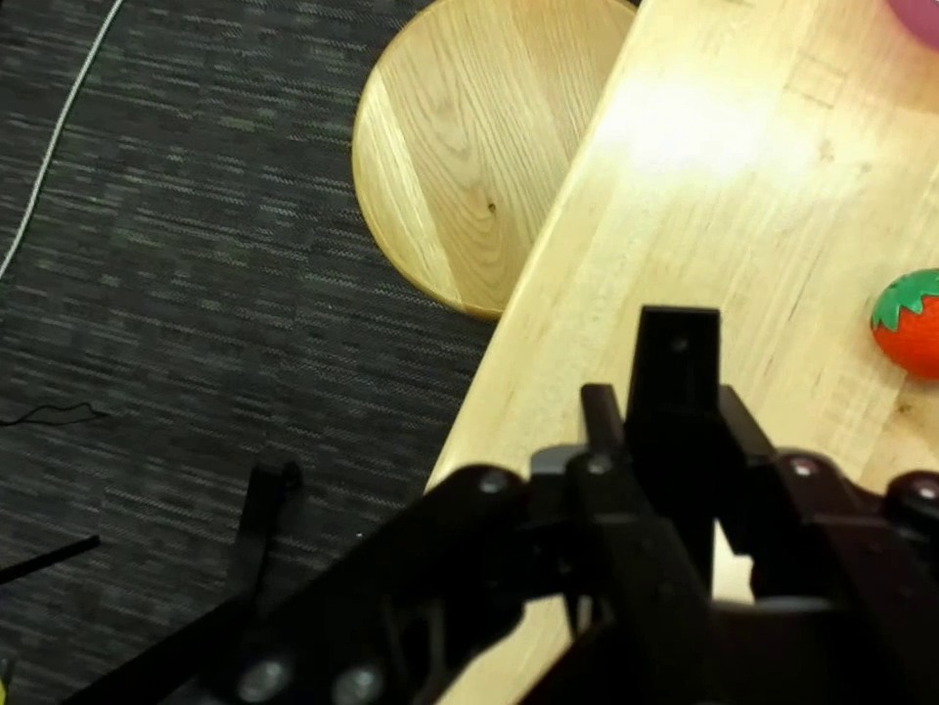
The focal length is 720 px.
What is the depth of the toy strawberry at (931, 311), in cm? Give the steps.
Actual size ≈ 4.8 cm
Opposite edges: (931, 268), (931, 380)
Size in pixels = 380 − 268 = 112 px
Distance = focal length × actual size ÷ size in pixels = 720 × 4.8 ÷ 112 = 30.9 cm
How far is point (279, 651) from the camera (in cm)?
8.2
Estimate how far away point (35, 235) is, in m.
1.523
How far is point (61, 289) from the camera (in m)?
1.512
